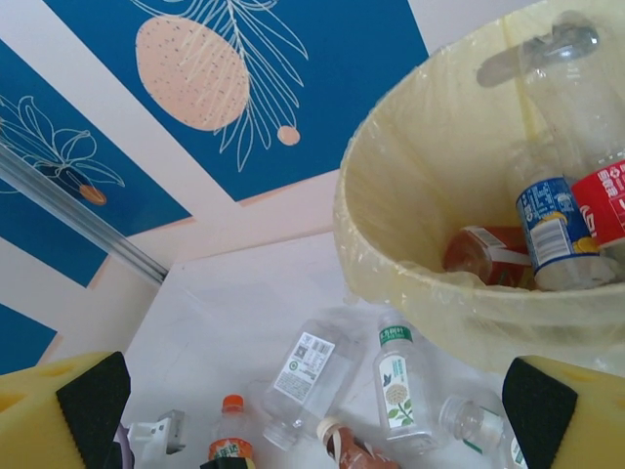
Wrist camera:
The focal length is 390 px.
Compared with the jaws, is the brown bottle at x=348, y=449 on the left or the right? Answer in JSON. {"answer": "right"}
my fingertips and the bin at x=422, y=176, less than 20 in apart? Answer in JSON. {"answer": true}
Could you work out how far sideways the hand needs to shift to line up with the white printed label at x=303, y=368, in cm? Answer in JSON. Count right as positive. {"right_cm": -1.4}
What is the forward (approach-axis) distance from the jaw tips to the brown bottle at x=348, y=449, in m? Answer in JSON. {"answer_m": 0.197}
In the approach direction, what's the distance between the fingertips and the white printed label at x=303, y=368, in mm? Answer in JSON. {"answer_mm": 303}
